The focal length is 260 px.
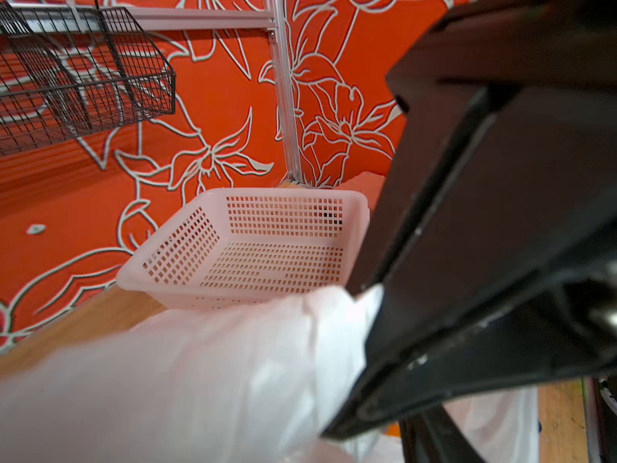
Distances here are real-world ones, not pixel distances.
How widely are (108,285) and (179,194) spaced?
21.4cm

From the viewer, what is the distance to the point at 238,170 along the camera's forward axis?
0.725 meters

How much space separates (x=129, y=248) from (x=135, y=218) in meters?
0.059

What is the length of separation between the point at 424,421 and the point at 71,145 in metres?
0.588

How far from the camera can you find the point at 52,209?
45.6cm

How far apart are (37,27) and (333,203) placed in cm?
48.4

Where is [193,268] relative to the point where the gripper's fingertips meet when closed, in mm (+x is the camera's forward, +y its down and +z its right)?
(415, 17, -221)

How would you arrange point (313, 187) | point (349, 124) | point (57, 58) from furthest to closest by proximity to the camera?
1. point (313, 187)
2. point (349, 124)
3. point (57, 58)

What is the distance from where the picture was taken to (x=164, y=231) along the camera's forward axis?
1.537 ft

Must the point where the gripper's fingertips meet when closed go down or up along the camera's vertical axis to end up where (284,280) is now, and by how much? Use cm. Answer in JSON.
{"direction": "down", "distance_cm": 3.6}

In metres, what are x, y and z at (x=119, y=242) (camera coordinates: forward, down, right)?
(0.550, 0.019, -0.368)

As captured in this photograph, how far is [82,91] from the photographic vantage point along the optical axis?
43.4 cm

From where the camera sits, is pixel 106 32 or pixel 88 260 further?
pixel 88 260

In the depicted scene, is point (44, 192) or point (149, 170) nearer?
point (44, 192)

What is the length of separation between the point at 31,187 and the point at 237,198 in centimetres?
29.9

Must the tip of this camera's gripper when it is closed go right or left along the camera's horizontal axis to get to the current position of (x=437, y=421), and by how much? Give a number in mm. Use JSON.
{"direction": "right", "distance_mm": 24}

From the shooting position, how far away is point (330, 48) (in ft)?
2.013

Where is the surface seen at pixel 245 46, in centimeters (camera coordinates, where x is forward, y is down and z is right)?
(62.8, -41.7, -14.9)

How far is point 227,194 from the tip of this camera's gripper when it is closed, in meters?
0.516

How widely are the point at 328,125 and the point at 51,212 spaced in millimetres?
595

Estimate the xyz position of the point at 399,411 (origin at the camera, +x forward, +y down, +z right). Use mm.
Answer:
(64, 42, 23)

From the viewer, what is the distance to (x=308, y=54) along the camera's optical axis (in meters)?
0.658

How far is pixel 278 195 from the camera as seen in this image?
54.2cm

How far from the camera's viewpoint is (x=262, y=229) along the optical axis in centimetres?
57.6

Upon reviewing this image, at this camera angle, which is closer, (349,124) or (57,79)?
(57,79)

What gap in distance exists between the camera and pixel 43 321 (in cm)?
48.6

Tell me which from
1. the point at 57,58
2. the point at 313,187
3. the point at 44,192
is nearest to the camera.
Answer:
the point at 57,58
